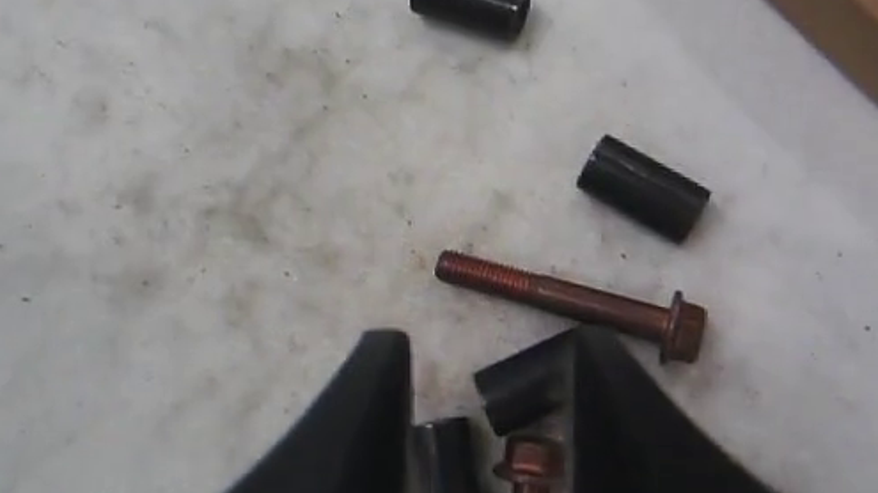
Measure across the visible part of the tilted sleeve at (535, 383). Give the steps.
True size: about 1.7 cm
Opposite edges: (520, 351), (549, 413)
Size in pixels = sqrt((549 - 520)^2 + (413 - 351)^2) = 68 px
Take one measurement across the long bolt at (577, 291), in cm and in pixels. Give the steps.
True size: about 6.6 cm
Opposite edges: (473, 255), (702, 336)
Size in pixels = sqrt((702 - 473)^2 + (336 - 255)^2) = 243 px
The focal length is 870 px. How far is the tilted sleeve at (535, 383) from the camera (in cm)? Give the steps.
Distance = focal length * true size / size in pixels = 870 * 1.7 / 68 = 21.8 cm
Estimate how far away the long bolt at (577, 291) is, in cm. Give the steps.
Distance = focal length * true size / size in pixels = 870 * 6.6 / 243 = 23.6 cm
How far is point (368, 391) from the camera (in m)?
0.096
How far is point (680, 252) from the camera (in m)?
0.245
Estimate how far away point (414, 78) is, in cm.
26.5
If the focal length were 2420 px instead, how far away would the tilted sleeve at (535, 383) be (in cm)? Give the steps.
Distance = focal length * true size / size in pixels = 2420 * 1.7 / 68 = 60.5 cm
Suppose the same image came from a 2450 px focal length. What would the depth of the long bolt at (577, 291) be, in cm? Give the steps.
Distance = focal length * true size / size in pixels = 2450 * 6.6 / 243 = 66.5 cm
